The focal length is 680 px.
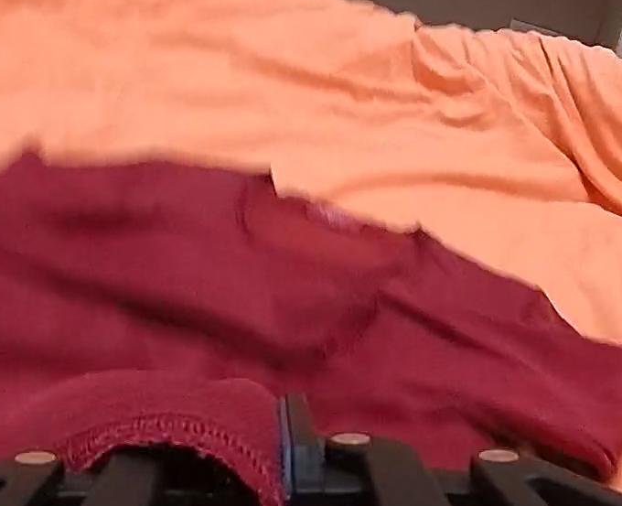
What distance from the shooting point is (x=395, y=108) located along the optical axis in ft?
2.987

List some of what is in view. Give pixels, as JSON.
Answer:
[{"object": "shirt", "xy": [164, 333]}]

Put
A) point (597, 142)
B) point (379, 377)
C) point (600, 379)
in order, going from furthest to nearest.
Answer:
point (597, 142) > point (600, 379) > point (379, 377)

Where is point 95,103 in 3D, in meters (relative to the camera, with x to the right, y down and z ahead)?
(-0.254, -0.178, 0.766)

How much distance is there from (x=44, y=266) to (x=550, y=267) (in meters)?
0.440

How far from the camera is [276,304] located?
44.8 cm

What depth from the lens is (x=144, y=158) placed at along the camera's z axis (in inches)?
24.24

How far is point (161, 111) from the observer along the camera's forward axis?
782 mm

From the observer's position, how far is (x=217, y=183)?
1.944 ft

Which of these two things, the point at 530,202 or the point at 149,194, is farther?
the point at 530,202

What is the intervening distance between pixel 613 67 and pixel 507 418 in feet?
2.343

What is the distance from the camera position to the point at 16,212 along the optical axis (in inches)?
19.65

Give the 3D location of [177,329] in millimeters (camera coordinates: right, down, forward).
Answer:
(-82, 48, 413)

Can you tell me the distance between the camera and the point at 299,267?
1.645ft

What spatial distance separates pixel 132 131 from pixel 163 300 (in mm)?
341

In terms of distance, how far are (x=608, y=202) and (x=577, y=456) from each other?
0.539 metres

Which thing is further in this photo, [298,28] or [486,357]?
[298,28]

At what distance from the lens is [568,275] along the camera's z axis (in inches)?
23.49
